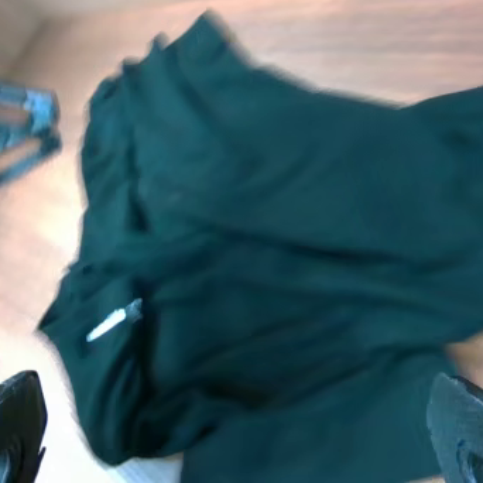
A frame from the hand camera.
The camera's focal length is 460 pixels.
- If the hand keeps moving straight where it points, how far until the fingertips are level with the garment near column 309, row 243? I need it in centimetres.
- 23.0cm
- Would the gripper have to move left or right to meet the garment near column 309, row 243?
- right
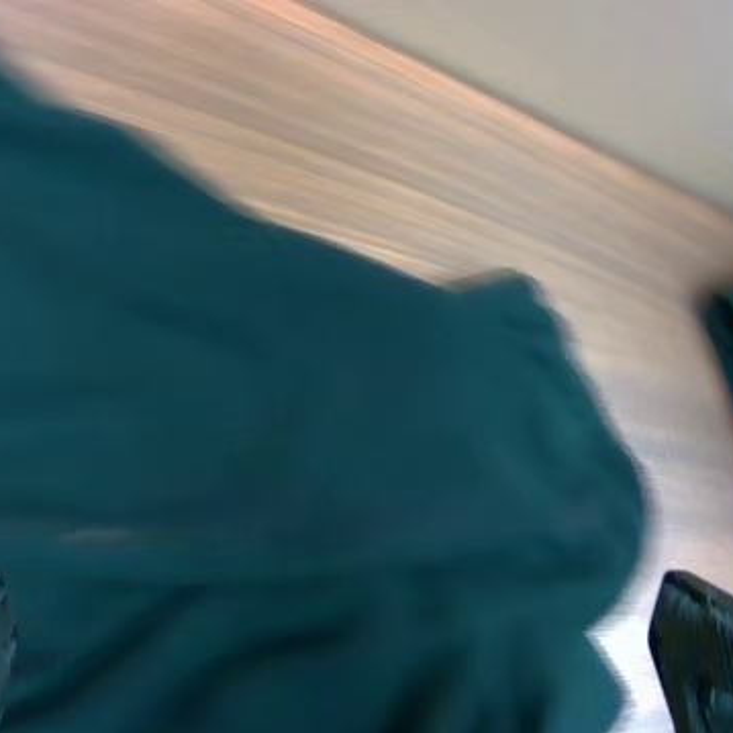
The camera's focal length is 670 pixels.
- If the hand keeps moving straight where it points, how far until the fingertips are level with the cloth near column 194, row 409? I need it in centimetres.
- 16.8cm
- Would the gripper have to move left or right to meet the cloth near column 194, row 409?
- left
